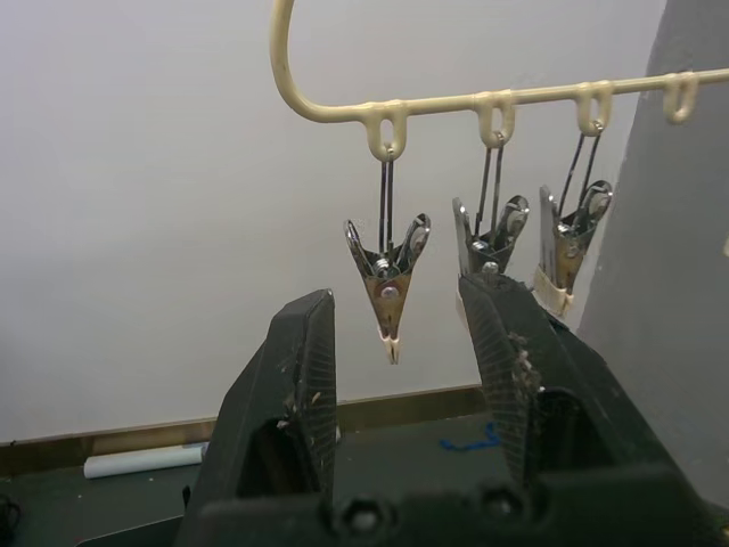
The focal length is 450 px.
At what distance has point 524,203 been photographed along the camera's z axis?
17.0 cm

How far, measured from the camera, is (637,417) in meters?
0.063

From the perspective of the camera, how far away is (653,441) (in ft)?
0.200

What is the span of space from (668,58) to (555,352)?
3.159ft

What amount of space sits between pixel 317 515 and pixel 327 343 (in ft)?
0.138

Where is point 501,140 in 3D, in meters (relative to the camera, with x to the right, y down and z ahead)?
(0.046, -0.044, 0.153)

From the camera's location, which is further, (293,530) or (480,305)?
(480,305)

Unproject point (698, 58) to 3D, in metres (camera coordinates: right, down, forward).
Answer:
(0.554, -0.353, 0.743)

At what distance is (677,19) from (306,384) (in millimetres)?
996

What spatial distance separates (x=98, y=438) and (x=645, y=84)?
46.68 inches

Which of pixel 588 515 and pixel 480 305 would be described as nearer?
pixel 588 515

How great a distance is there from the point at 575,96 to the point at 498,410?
0.427ft

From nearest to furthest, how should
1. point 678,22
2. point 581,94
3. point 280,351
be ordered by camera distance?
1. point 280,351
2. point 581,94
3. point 678,22

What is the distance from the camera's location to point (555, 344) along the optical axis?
72mm

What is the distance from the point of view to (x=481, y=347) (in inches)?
3.51

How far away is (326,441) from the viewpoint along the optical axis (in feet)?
0.247

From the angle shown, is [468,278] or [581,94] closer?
[468,278]

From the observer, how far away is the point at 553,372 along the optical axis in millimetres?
67

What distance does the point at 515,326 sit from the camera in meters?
0.076

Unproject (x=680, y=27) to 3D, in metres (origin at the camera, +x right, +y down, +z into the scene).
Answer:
(0.540, -0.417, 0.767)

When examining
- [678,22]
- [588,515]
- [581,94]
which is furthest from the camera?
[678,22]

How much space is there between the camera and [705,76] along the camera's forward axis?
0.553 ft

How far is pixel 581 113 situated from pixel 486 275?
102 mm
